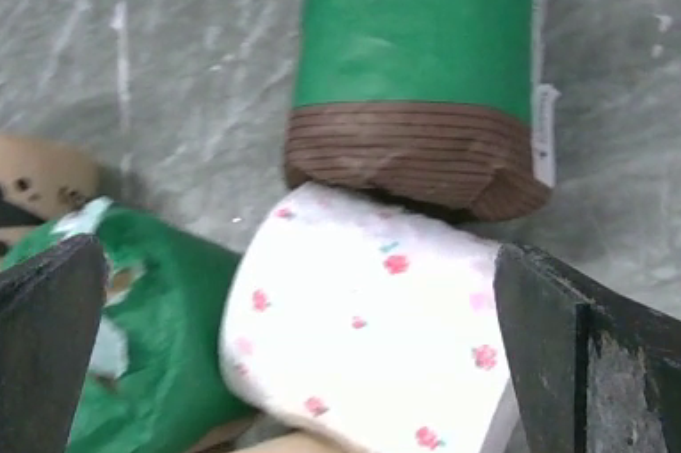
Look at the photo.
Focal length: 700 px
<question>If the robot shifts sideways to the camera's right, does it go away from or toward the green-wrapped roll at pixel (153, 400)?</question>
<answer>Away from</answer>
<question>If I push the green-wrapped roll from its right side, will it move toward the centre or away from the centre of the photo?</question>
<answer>Away from the centre</answer>
